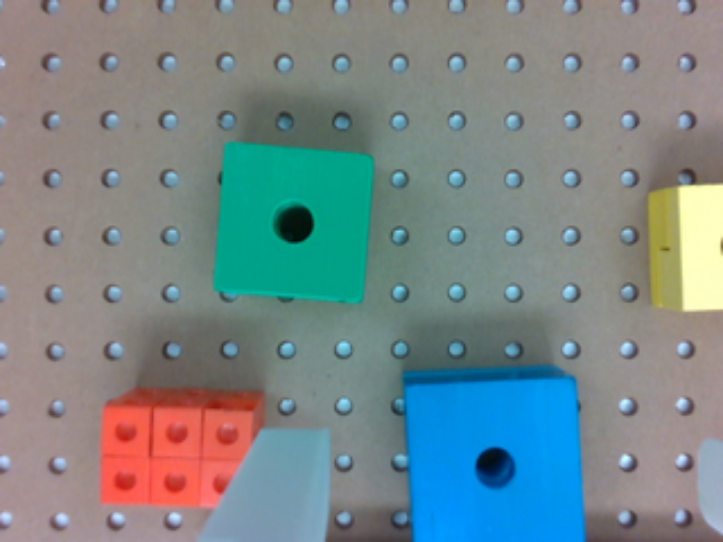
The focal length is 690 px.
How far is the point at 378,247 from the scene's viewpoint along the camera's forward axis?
307mm

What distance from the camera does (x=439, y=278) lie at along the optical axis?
0.308 meters

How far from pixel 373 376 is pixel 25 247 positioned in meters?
0.163

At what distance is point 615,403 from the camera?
0.310 meters

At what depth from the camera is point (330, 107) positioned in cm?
30.6

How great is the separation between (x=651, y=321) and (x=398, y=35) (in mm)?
169

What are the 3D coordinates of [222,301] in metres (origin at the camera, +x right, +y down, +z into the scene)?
(-0.062, 0.014, 0.307)

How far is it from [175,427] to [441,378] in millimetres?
109

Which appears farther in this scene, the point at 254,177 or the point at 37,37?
the point at 37,37

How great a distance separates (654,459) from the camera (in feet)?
1.021

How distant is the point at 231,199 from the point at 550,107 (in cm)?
14.5

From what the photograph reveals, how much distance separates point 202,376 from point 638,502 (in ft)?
0.663

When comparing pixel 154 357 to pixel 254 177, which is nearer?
pixel 254 177

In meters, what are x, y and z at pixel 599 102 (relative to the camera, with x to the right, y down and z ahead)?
(0.104, -0.074, 0.307)

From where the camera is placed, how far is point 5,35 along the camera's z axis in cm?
30.6

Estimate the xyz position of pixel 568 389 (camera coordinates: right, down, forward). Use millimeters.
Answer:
(82, 48, 278)

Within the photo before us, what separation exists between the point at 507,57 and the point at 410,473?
0.183 metres

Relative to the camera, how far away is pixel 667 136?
1.010 feet

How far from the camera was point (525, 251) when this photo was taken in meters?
0.308

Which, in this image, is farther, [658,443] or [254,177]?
[658,443]

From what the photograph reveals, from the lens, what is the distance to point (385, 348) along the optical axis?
308 millimetres
